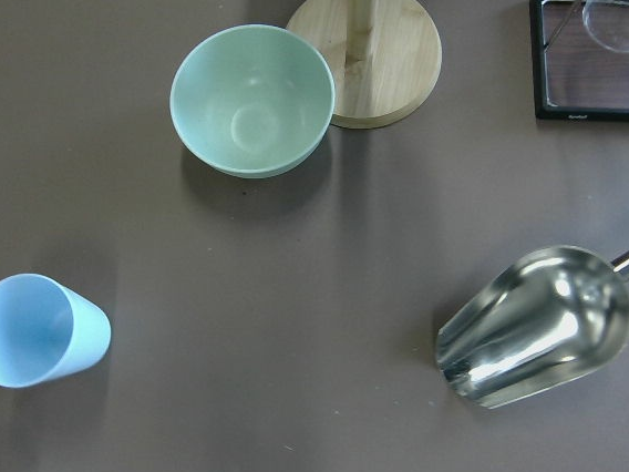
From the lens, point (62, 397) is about 0.42 m away.
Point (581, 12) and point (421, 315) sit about 0.31 m from each other.
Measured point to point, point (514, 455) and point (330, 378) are 0.15 m apart.
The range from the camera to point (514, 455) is 0.39 m.
